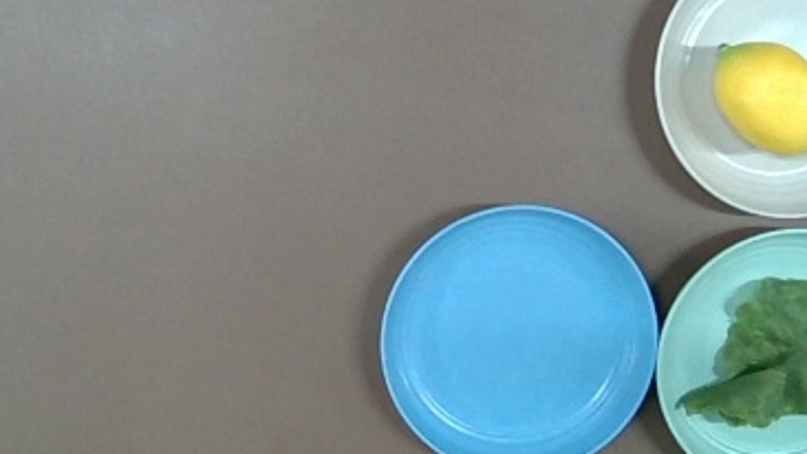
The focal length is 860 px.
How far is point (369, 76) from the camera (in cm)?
61.6
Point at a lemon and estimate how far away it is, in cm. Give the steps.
Location: (772, 95)
Opposite edges: (736, 130), (805, 62)
Size in the image = sqrt((805 - 736)^2 + (130 - 62)^2) = 97 px
True size: about 6.2 cm
Distance from the camera = focal length * true size / size in the image = 860 * 6.2 / 97 = 55.0 cm
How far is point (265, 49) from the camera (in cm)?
61.3
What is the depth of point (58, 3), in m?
0.609
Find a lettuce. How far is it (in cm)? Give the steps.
Location: (797, 353)
Opposite edges: (774, 419), (785, 280)
Size in the image = sqrt((785 - 774)^2 + (419 - 280)^2) = 139 px
True size: about 10.3 cm
Distance from the camera = focal length * true size / size in the image = 860 * 10.3 / 139 = 63.7 cm
